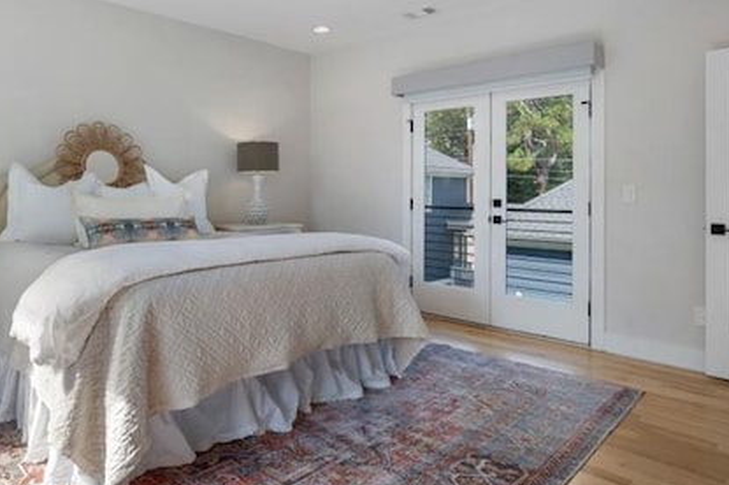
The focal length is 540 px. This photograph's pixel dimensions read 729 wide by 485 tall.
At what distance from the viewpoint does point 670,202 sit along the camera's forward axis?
3.66 meters

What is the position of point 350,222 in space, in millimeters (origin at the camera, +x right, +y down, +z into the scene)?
(-158, -212, 5311)

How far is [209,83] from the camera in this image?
179 inches

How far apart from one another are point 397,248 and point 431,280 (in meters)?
1.77

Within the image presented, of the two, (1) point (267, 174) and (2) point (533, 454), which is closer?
(2) point (533, 454)

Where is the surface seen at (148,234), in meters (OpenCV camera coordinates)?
(-1.28, -0.05, 3.05)

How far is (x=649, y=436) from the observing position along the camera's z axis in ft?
8.65

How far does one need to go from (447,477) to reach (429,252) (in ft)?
9.21

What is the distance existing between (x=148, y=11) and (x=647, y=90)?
12.0 ft

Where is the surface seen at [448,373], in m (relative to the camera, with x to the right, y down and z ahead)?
(0.47, 0.75, 3.31)

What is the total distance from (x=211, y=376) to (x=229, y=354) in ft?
0.38

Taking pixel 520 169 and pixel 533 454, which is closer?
pixel 533 454

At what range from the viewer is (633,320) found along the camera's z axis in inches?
152

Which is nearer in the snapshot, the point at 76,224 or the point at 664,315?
the point at 76,224

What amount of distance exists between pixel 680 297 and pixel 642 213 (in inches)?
22.1

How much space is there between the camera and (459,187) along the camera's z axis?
15.0ft

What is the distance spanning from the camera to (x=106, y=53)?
378 centimetres

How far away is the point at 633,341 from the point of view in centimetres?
386

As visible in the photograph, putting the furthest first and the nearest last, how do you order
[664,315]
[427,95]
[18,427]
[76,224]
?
1. [427,95]
2. [664,315]
3. [76,224]
4. [18,427]

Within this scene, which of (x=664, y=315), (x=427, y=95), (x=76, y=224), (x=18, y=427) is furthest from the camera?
(x=427, y=95)

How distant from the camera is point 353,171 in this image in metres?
5.24

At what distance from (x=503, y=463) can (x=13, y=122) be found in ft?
11.5

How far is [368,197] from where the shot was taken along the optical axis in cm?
517
